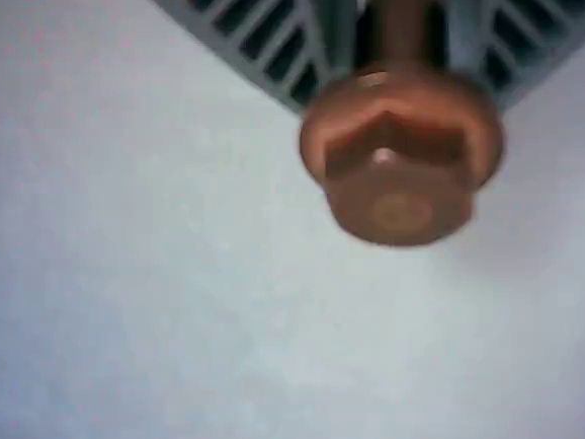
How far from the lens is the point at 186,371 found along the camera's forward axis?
0.560 feet

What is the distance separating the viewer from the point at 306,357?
173mm

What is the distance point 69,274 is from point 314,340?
8.8cm

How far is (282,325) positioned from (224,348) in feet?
0.08

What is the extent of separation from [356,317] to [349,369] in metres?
0.03

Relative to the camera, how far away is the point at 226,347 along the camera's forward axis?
167 mm

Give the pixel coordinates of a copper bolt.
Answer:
(399,165)

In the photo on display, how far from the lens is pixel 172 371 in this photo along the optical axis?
0.558 ft

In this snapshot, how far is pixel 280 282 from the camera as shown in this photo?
0.16 meters

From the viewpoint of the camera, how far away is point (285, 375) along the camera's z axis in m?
0.18

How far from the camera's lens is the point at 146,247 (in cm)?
14.6

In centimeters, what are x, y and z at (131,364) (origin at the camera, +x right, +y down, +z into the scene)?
(-5.9, 5.3, 16.7)

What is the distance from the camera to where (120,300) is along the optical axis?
0.507 feet

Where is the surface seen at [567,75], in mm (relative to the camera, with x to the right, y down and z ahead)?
(77, -40, 133)

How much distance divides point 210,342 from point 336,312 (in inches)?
1.84
